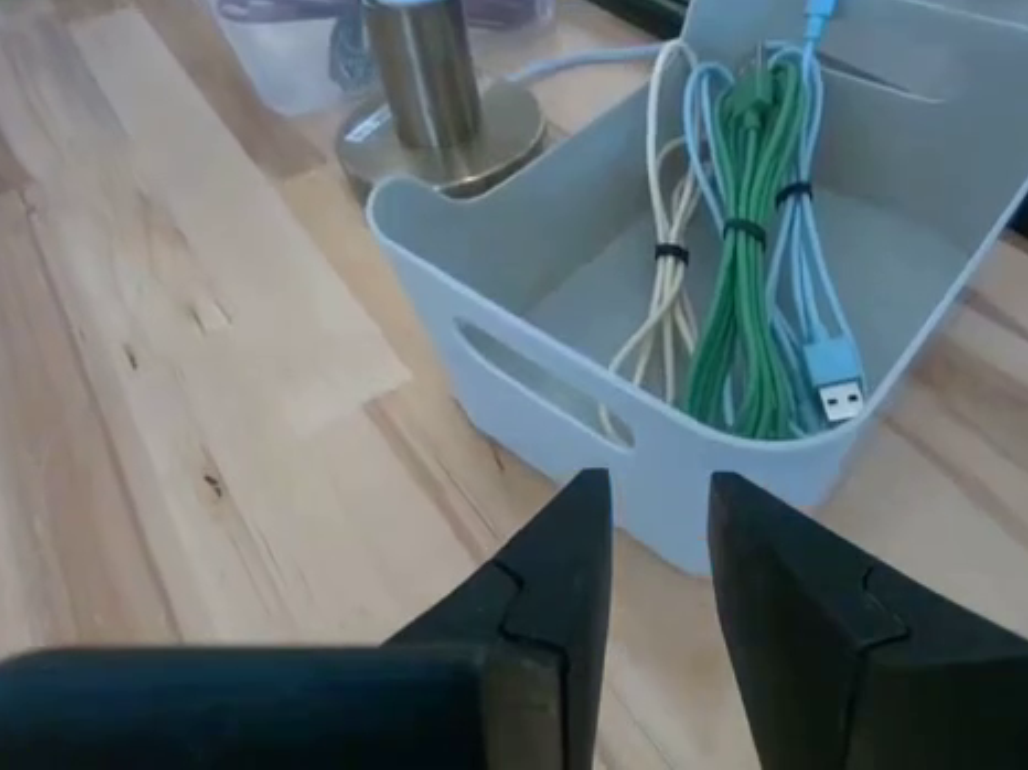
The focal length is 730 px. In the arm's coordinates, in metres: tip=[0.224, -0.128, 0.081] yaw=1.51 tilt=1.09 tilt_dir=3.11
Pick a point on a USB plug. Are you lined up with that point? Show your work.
USB plug: at (839, 396)
Going straight down, the gripper lands at: (653, 706)
Gap right in the picture: about 0.058 m
Gap up in the picture: about 0.079 m
Picture right, in the arm's axes = (cos(yaw), sin(yaw)) = (cos(1.51), sin(1.51)) = (0.061, 0.998)
Picture up, in the arm's axes = (-sin(yaw), cos(yaw)) = (-0.998, 0.061)
Move = gap right * picture right + gap up * picture up = 0.058 * (0.061, 0.998) + 0.079 * (-0.998, 0.061) = (-0.075, 0.063) m
New position = tip + move = (0.224, -0.128) + (-0.075, 0.063) = (0.149, -0.065) m
Length of the move = sqrt((-0.075)^2 + 0.063^2) = 0.098 m
Lined up (within 0.02 m)? 0.098 >= 0.02, so no
